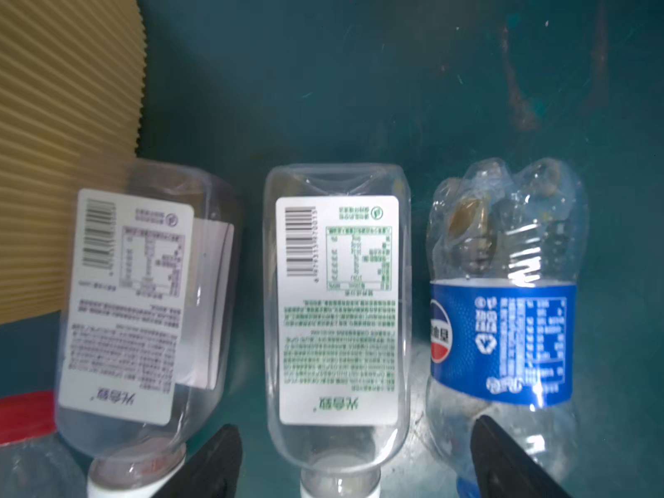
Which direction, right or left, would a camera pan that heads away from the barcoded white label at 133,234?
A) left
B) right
B
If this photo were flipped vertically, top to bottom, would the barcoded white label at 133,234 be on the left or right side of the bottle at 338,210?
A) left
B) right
A
